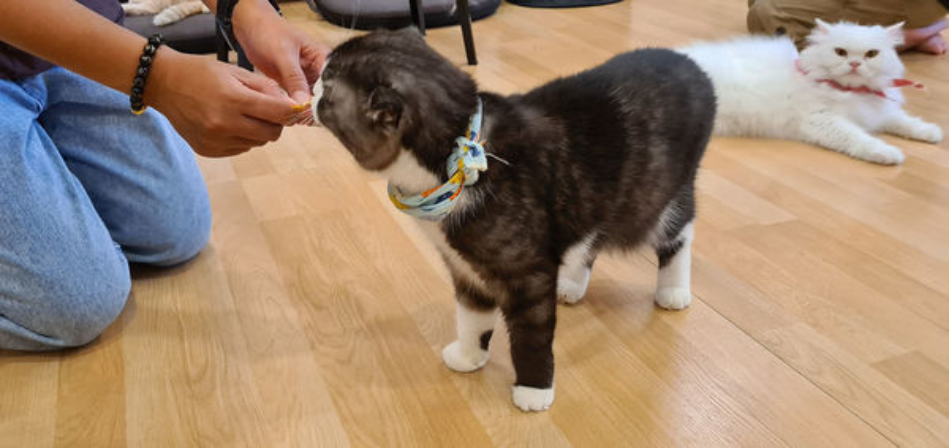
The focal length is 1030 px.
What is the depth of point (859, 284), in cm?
107.7
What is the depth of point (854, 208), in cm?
124.2
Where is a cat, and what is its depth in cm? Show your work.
Location: (530, 181)
Edge pixels: (312, 108), (691, 235)
Apparent span = sqrt((691 - 312)**2 + (235 - 108)**2) = 400 px
Real span ~ 33.6 cm
Depth = focal length * real span / apparent span = 1030 * 33.6 / 400 = 86.5 cm
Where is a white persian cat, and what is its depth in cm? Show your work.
Location: (816, 89)
Edge pixels: (680, 51), (940, 130)
Apparent span = sqrt((940 - 680)**2 + (130 - 51)**2) = 272 px
Real span ~ 38.5 cm
Depth = focal length * real span / apparent span = 1030 * 38.5 / 272 = 145.8 cm
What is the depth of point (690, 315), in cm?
103.5
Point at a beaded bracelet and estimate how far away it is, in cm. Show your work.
Location: (143, 75)
Edge pixels: (133, 113), (155, 35)
Apparent span = sqrt((155 - 133)**2 + (113 - 35)**2) = 81 px
Real span ~ 6.7 cm
Depth = focal length * real span / apparent span = 1030 * 6.7 / 81 = 85.2 cm
